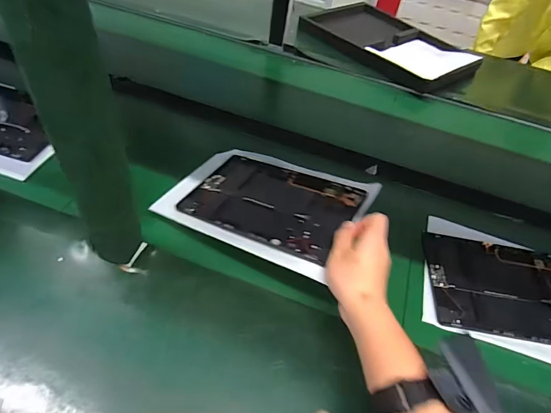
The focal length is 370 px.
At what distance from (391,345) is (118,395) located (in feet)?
0.946

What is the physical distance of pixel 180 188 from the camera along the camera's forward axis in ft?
1.849

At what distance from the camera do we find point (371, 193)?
1.780 feet

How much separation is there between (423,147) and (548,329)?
678mm

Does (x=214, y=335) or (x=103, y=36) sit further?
(x=103, y=36)

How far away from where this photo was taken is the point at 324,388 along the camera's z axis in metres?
0.432

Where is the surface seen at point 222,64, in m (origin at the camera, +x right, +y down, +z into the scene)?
(-0.151, -0.401, 1.048)

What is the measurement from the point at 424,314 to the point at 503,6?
1.357 meters

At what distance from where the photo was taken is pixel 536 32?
1.454 metres

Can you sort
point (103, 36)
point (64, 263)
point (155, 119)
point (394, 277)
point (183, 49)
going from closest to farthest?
point (64, 263), point (394, 277), point (155, 119), point (103, 36), point (183, 49)

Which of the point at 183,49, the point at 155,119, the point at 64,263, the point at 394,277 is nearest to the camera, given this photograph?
the point at 64,263

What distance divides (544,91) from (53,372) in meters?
1.843

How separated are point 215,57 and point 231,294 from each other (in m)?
0.787

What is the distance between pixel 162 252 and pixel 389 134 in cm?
81.3

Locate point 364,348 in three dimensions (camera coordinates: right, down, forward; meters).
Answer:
(0.087, 0.139, 0.361)

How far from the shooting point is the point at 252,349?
1.449 ft

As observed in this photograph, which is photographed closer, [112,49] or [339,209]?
[339,209]

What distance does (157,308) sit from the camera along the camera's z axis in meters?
0.456

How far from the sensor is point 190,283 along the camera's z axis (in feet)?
1.564

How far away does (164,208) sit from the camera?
1.736 ft

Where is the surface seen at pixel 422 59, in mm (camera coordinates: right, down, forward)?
(387, -387, 981)

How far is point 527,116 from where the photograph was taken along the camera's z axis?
1.570 m

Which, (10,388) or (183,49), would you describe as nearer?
(10,388)
